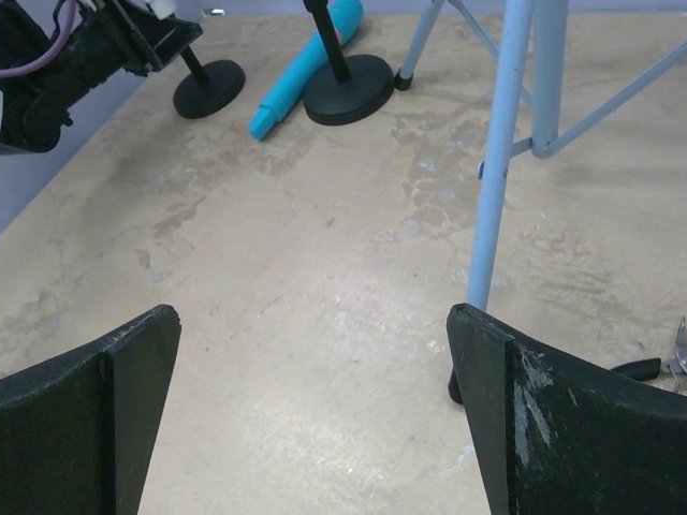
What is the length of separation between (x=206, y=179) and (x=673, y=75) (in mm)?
475

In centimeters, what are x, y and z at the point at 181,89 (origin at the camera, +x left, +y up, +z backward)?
(23.1, 24.0, -65.6)

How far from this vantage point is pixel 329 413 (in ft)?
1.14

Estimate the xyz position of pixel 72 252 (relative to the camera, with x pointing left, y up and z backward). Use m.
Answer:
(0.333, 0.006, -0.551)

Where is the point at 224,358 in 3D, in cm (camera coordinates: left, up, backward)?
(10.4, -8.8, -40.0)

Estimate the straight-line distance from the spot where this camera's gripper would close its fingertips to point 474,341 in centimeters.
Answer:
5.0

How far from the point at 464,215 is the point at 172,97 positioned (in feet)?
1.63

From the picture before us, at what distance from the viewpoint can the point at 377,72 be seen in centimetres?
53.3

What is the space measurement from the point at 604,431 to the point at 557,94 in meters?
0.32

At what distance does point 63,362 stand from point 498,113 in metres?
0.23

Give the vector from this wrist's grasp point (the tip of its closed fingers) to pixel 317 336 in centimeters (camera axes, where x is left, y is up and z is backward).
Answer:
(1.2, -4.8, -23.7)

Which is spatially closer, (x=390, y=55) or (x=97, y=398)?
(x=97, y=398)

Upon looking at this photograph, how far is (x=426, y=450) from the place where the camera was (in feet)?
1.03

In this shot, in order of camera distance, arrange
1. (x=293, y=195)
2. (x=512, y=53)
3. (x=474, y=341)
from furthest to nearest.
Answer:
(x=293, y=195)
(x=512, y=53)
(x=474, y=341)

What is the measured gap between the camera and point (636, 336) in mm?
315

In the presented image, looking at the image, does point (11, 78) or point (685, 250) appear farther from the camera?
point (11, 78)

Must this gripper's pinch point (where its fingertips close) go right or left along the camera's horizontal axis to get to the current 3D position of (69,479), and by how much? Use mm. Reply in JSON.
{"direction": "left", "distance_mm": 40}

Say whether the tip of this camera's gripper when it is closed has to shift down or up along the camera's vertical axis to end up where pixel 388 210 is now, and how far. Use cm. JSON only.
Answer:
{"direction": "up", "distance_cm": 6.1}

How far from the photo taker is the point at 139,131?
2.170ft

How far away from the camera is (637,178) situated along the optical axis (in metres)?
0.38

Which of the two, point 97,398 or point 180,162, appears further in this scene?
point 180,162

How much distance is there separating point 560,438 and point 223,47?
2.511 ft

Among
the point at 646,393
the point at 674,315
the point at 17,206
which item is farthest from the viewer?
the point at 17,206

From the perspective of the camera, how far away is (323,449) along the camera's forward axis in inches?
13.09

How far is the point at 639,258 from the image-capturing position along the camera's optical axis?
1.128 ft

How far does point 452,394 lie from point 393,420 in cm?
4.5

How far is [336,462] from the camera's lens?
325mm
